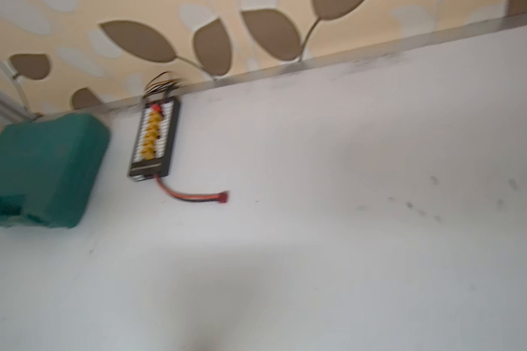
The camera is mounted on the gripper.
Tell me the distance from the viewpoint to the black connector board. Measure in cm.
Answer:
47.0 centimeters.
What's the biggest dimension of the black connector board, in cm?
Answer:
14.4 centimeters.
